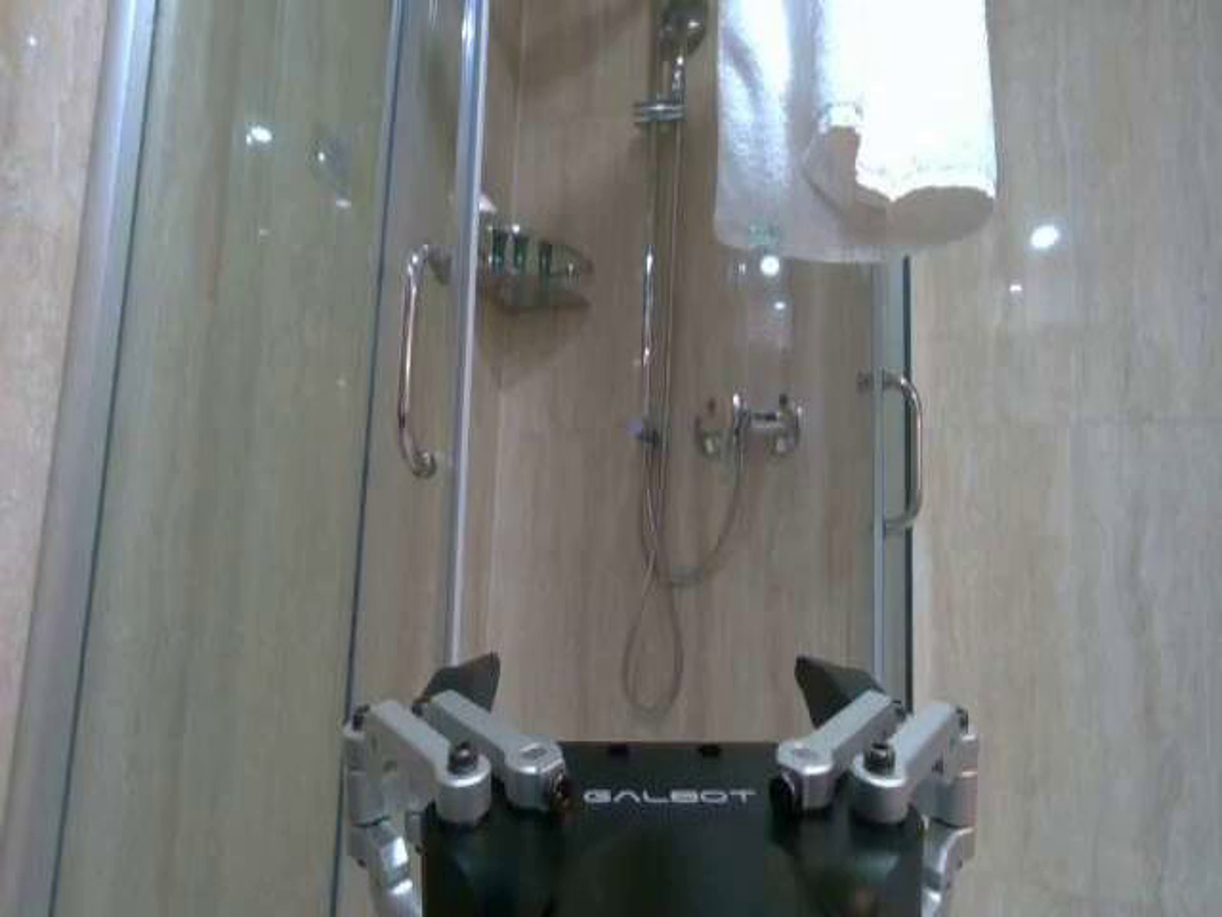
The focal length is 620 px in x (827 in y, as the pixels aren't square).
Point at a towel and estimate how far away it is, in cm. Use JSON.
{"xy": [854, 104], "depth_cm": 47.7}
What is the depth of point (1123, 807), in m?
0.900
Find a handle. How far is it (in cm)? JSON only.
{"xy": [422, 463], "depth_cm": 50.1}
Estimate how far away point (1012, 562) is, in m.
0.993
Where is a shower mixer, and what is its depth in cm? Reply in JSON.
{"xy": [846, 820], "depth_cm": 12.3}
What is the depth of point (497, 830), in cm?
11.8
